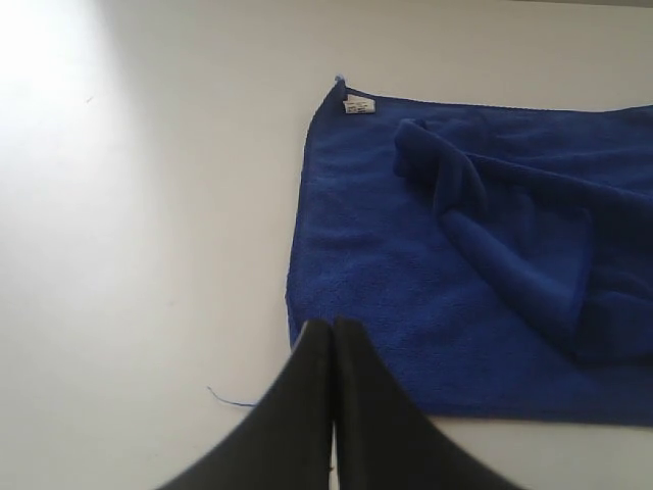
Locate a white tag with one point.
[357, 105]

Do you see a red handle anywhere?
no

